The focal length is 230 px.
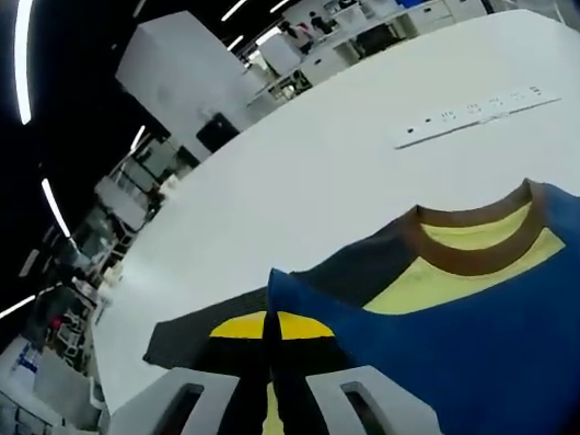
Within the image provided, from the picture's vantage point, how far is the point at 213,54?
7.932 ft

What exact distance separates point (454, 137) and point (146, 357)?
59.6cm

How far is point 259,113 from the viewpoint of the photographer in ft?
9.123

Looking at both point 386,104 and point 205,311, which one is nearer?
point 205,311

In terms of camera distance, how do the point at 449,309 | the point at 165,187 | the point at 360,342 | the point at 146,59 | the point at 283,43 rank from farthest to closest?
the point at 146,59, the point at 283,43, the point at 165,187, the point at 360,342, the point at 449,309

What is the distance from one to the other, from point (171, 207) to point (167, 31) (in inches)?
103.57

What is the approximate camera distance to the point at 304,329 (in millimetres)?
89

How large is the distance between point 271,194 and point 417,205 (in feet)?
0.887

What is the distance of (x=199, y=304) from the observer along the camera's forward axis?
0.327 m

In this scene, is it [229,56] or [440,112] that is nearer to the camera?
[440,112]

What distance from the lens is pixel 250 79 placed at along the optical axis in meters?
2.125

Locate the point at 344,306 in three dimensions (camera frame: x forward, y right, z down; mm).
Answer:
(171, 44, 70)

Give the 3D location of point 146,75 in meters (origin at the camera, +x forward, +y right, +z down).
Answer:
(2.155, -1.832, -1.857)

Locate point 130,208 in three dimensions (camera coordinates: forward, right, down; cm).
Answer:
(659.2, -542.8, -27.3)

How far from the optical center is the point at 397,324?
5.59 inches

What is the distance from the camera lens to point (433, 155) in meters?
0.224

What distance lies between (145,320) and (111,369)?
22.0 centimetres

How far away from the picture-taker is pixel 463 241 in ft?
0.469

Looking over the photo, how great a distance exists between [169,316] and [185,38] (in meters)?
3.227

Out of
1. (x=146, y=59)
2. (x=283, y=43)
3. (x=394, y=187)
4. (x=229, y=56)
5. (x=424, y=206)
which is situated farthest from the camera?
(x=229, y=56)

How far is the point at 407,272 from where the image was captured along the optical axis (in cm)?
16.5

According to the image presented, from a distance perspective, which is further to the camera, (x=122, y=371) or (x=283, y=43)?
(x=283, y=43)

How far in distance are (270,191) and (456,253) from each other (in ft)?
1.103
